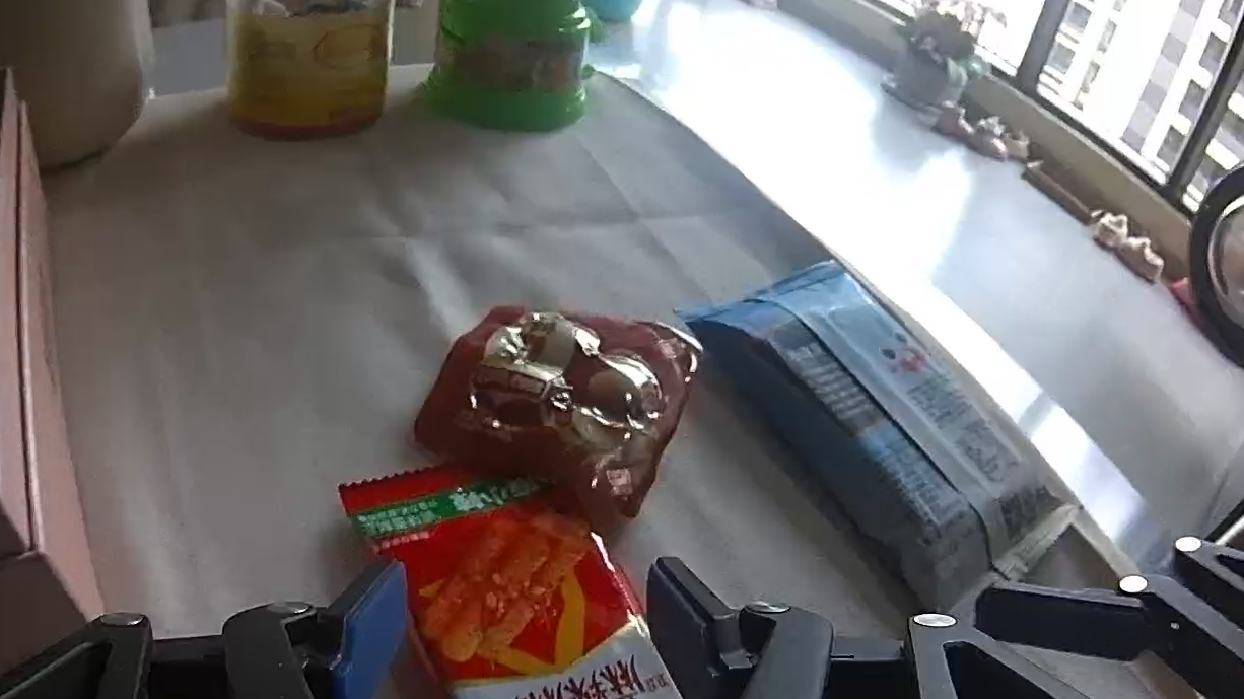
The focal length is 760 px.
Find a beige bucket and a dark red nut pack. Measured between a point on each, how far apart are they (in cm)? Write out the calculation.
Beige bucket: pixel (46, 25), depth ≈ 23.6 cm
Dark red nut pack: pixel (561, 404), depth ≈ 21.7 cm
Difference in the image plane ≈ 25.3 cm
Depth difference = 23.6 − 21.7 = 1.9 cm
Straight-line distance = √(difference in the image plane² + depth difference²) = √(25.3² + 1.9²) = 25.4 cm
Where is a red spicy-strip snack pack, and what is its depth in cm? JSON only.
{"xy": [539, 623], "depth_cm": 17.2}
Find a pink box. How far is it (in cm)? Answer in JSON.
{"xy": [24, 351], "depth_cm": 15.5}
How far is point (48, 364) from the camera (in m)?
0.189
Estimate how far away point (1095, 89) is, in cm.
193.2
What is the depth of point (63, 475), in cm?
16.9
